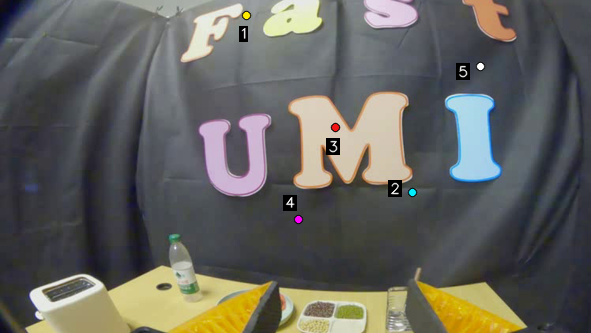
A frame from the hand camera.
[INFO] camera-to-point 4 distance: 0.794 metres
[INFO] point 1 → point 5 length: 0.878 metres
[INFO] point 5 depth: 0.582 metres
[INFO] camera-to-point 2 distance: 0.672 metres
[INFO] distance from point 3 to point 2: 0.308 metres
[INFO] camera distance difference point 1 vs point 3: 0.122 metres
